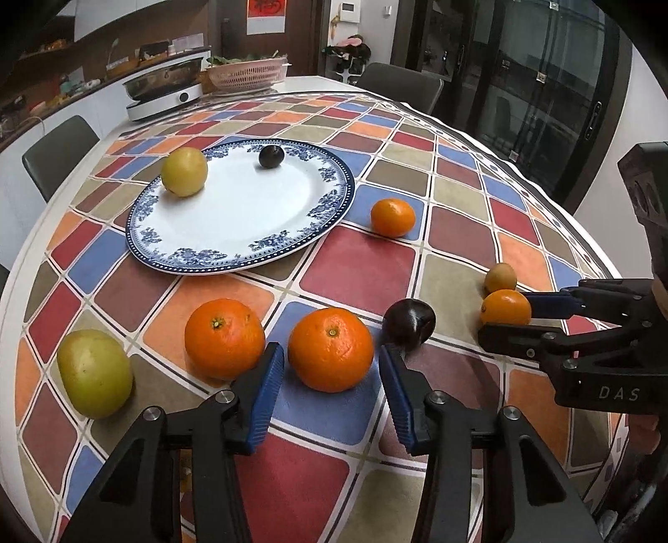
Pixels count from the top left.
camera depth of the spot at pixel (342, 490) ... 0.09 meters
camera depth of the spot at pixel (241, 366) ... 0.11 meters
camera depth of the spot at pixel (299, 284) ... 0.16 meters
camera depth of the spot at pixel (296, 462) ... 0.10 meters
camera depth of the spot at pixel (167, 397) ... 0.11 meters
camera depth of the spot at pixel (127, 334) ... 0.13 meters
